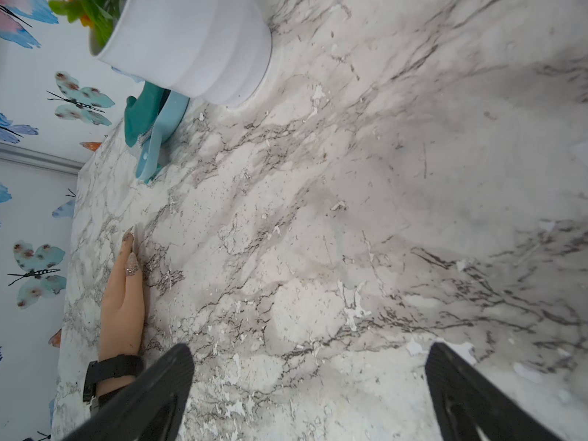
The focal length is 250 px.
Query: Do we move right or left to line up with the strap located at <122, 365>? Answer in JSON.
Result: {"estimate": "left"}
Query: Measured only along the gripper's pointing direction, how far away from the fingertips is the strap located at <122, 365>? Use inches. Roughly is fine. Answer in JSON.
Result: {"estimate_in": 5}
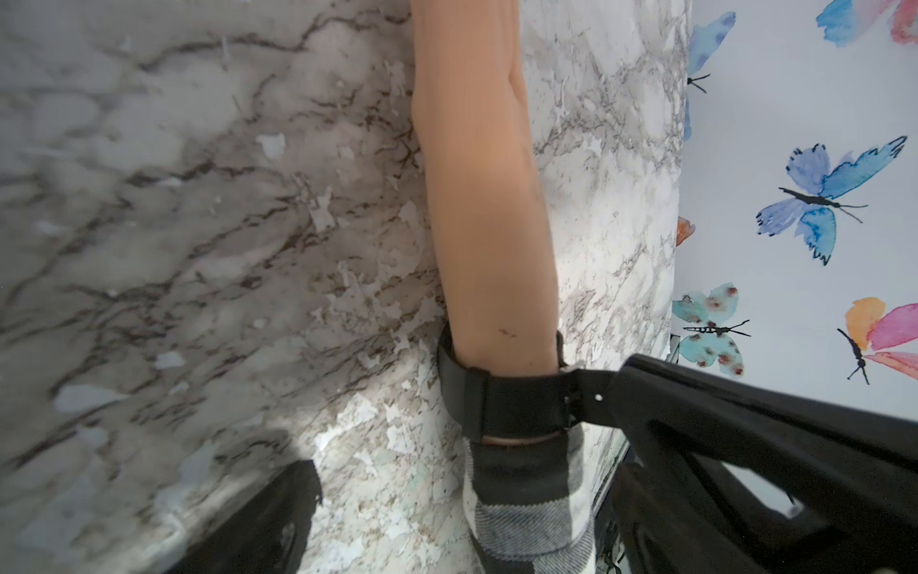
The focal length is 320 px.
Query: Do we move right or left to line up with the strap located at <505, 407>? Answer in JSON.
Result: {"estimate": "right"}
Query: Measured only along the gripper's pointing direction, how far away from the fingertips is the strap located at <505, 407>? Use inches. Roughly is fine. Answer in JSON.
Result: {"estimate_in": 1}
